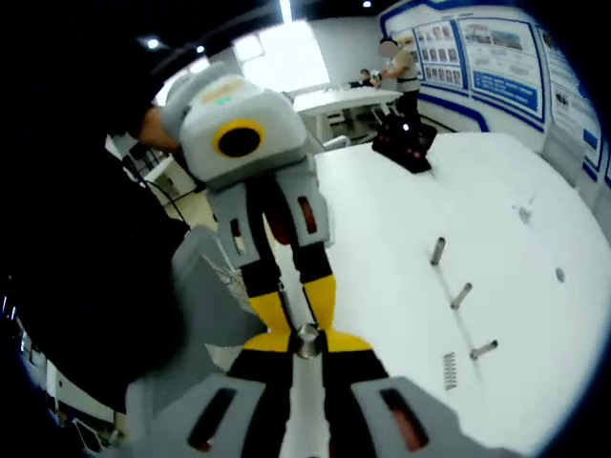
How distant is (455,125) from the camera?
2061mm

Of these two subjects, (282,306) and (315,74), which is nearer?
(282,306)

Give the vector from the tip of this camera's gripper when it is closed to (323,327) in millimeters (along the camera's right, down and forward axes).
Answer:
(5, -3, -6)

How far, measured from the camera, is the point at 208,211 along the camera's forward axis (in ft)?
7.778

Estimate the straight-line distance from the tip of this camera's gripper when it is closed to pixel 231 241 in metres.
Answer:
0.081

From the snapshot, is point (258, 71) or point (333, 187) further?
point (258, 71)

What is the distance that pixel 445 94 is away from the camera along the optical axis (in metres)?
1.924

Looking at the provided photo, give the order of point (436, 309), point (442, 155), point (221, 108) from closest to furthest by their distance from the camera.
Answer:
1. point (221, 108)
2. point (436, 309)
3. point (442, 155)

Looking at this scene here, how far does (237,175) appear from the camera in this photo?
0.121 metres

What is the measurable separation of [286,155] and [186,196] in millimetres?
3831

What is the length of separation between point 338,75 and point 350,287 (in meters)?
4.456

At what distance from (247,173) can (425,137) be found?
0.509 meters

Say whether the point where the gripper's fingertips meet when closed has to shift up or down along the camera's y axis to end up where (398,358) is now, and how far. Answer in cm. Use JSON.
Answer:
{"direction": "down", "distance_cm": 9.7}

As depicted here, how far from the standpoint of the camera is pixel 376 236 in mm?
361

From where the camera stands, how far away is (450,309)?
225 millimetres

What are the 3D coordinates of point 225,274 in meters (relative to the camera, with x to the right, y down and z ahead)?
(-0.142, 0.065, 0.317)

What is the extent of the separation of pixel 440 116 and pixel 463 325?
357.7 centimetres

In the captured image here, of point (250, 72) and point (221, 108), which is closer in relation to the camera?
point (221, 108)

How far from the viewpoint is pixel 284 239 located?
0.160 meters

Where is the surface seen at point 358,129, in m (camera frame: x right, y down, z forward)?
(0.688, -1.490, 2.443)

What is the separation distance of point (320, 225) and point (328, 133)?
235.8cm

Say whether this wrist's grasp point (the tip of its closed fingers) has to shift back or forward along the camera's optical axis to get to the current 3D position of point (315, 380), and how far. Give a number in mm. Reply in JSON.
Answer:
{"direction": "forward", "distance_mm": 90}

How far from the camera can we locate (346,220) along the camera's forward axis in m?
0.412

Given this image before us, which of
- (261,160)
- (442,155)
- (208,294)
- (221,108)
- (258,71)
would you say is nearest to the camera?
(221,108)

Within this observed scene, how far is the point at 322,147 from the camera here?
2.414 ft

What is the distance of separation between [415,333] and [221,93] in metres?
0.316

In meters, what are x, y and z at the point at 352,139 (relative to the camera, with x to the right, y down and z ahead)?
(0.597, -1.318, 2.463)
